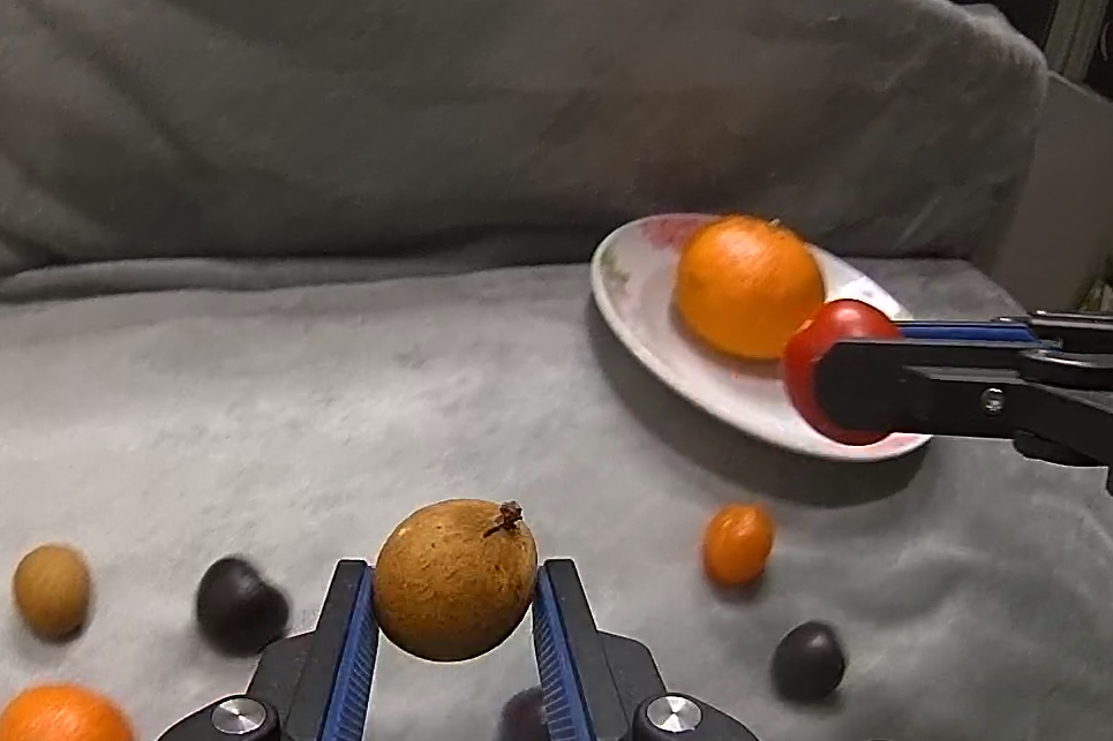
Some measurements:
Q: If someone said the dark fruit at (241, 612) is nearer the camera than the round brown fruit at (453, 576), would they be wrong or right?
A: wrong
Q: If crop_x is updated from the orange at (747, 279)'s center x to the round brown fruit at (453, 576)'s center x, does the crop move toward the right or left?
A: left
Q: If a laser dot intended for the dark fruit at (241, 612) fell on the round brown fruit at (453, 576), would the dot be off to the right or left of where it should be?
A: right
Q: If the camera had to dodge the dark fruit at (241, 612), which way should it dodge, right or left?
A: right
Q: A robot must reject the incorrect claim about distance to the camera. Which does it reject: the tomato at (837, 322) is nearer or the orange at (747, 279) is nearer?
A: the orange is nearer
